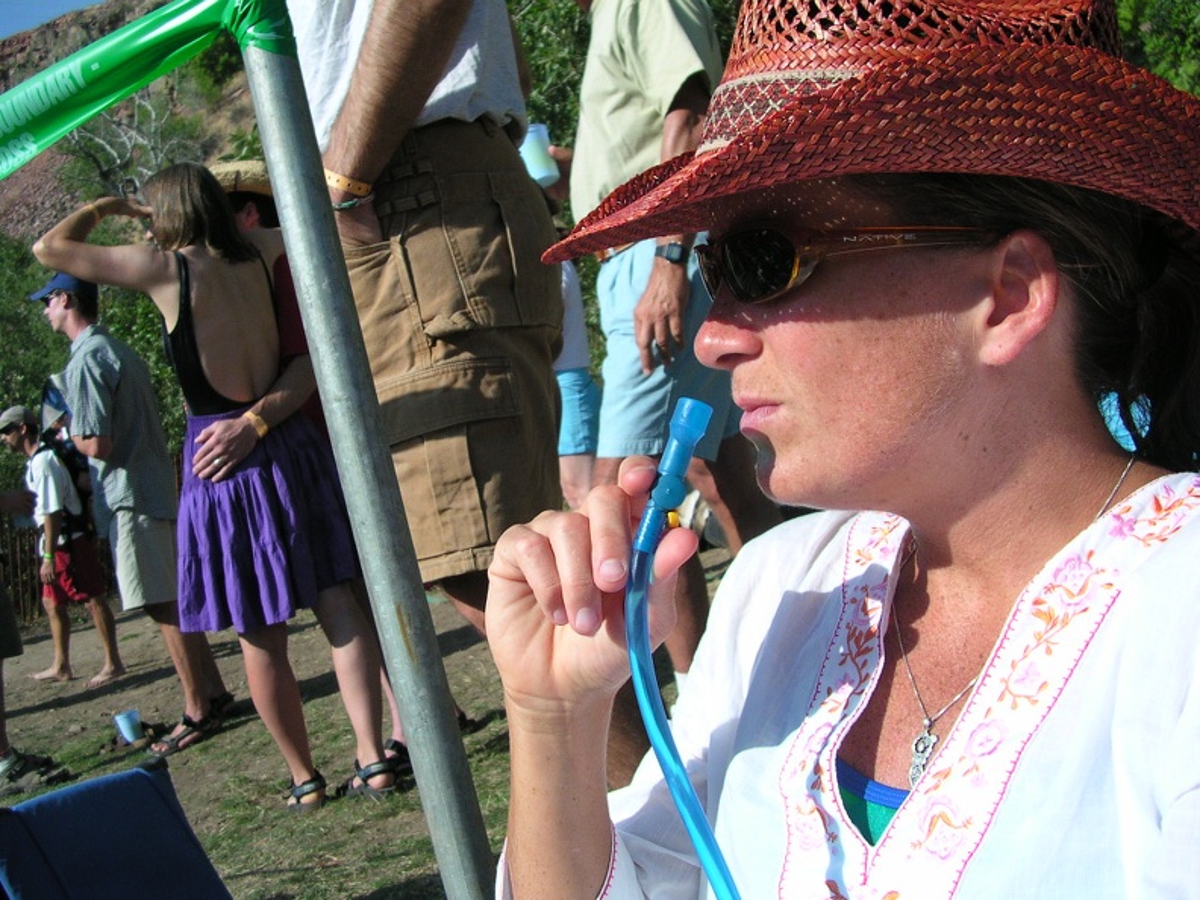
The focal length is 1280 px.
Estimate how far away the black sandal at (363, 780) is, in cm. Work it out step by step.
Edges: (336, 791), (397, 784)
Real size ~ 16.4 cm
Size in the image = sqrt((397 - 336)**2 + (791 - 784)**2) = 61 px
Distance from the camera = focal length * real size / size in the image = 1280 * 16.4 / 61 = 344.1 cm
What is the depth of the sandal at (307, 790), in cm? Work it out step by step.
Edges: (315, 770), (314, 810)
Real size ~ 10.4 cm
Size in the image = sqrt((315 - 314)**2 + (810 - 770)**2) = 40 px
Distance from the camera = focal length * real size / size in the image = 1280 * 10.4 / 40 = 332.8 cm
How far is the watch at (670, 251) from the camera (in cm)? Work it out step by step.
Edges: (654, 250), (690, 254)
Real size ~ 6.6 cm
Size in the image = sqrt((690 - 654)**2 + (254 - 250)**2) = 36 px
Distance from the camera = focal length * real size / size in the image = 1280 * 6.6 / 36 = 234.7 cm
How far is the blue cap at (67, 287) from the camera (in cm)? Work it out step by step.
Edges: (29, 294), (97, 289)
Real size ~ 25.4 cm
Size in the image = sqrt((97 - 29)**2 + (294 - 289)**2) = 68 px
Distance from the camera = focal length * real size / size in the image = 1280 * 25.4 / 68 = 478.1 cm
